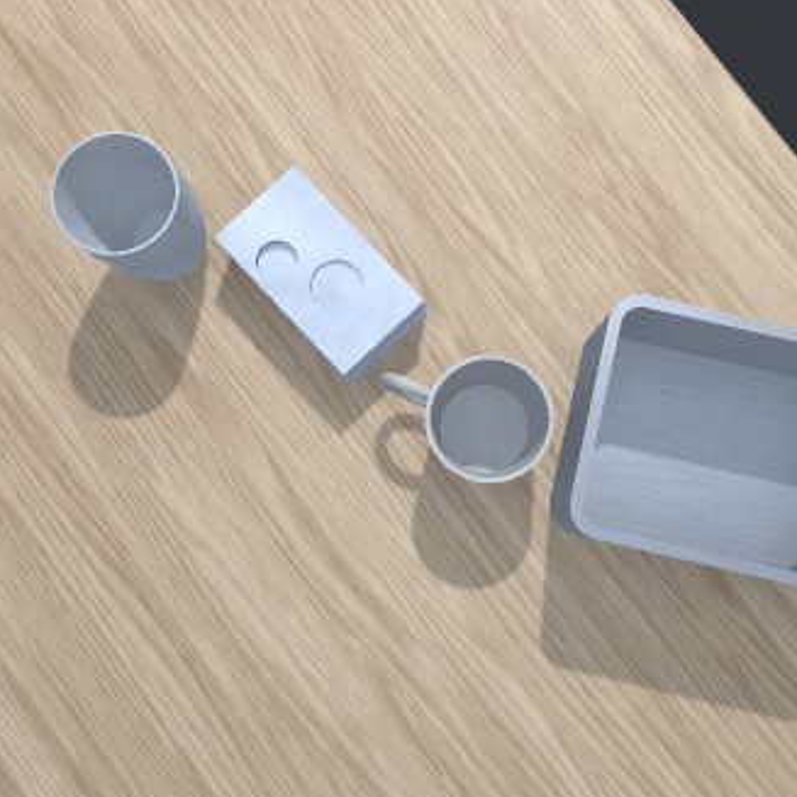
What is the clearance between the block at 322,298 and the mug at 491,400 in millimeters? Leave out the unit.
19
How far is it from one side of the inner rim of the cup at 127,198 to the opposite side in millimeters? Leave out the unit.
79
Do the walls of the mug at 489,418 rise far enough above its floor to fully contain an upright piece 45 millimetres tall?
yes
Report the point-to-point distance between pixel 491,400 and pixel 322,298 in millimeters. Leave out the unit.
149
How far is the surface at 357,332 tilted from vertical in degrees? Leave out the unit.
90
